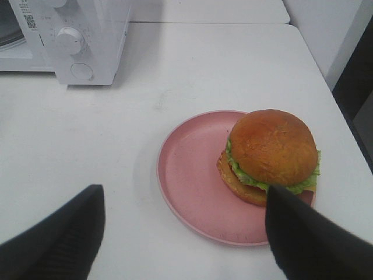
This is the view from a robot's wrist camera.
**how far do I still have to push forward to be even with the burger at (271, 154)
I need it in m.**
0.180

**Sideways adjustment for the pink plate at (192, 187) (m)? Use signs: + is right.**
0.013

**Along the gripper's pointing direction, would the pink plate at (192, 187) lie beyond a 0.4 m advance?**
No

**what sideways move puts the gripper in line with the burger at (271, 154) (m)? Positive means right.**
0.095

